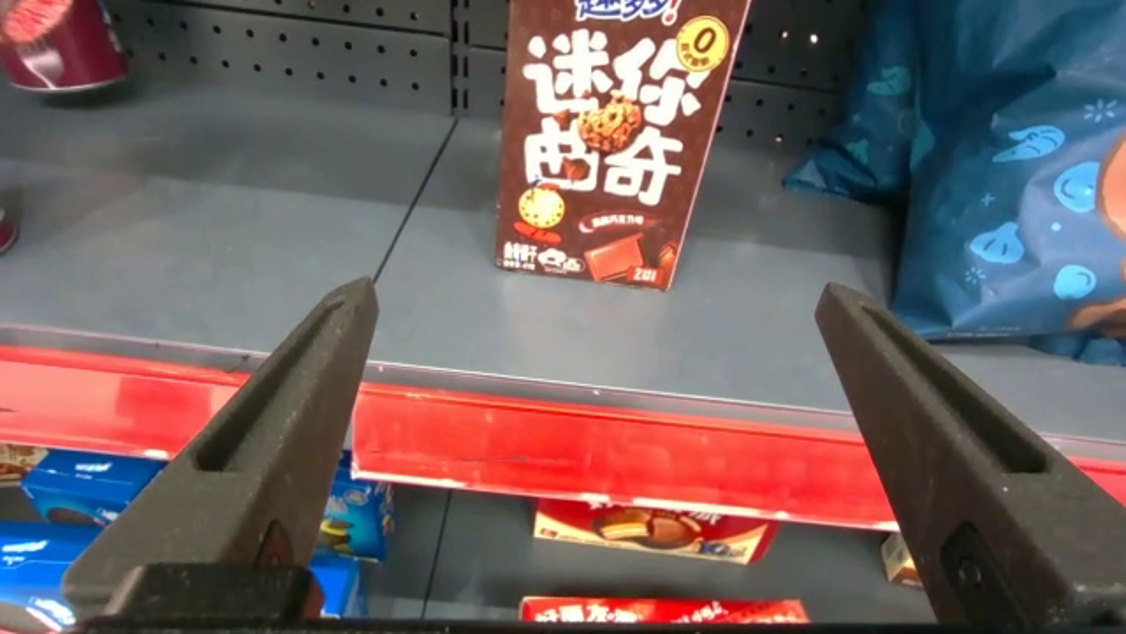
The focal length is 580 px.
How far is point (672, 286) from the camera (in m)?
0.29
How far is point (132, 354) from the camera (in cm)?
23.1
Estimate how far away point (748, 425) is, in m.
0.23
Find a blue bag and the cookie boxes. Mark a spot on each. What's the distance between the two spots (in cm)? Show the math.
Blue bag: at (1019, 176), depth ≈ 24.5 cm
Cookie boxes: at (606, 143), depth ≈ 24.3 cm
Gap in the image plane ≈ 17.9 cm
Depth gap = 24.5 - 24.3 = 0.2 cm
Total distance = √(gap in the image plane² + depth gap²) = √(17.9² + 0.2²) = 17.9 cm
